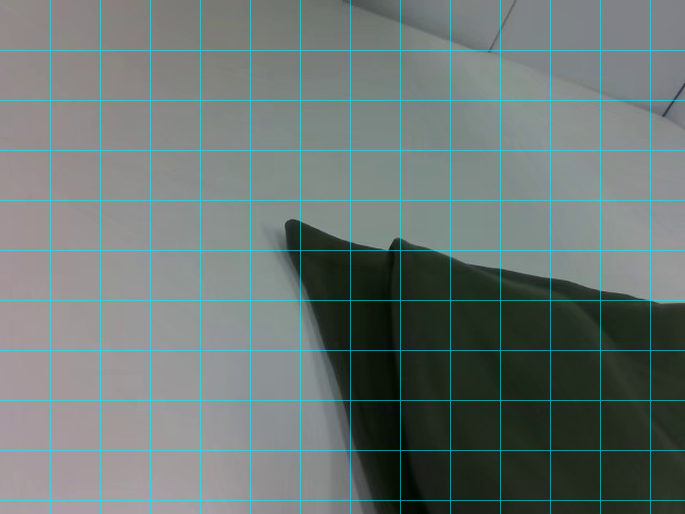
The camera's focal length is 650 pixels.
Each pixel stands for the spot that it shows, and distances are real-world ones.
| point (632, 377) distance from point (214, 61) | 14.6 in. |
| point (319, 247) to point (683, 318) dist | 9.6 in. |
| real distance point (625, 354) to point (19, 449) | 12.1 in. |
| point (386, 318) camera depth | 12.0 in. |
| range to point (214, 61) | 20.2 in. |
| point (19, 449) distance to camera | 7.5 in. |
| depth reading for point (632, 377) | 13.8 in. |
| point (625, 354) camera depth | 14.4 in. |
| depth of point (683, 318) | 16.3 in. |
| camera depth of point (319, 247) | 13.1 in. |
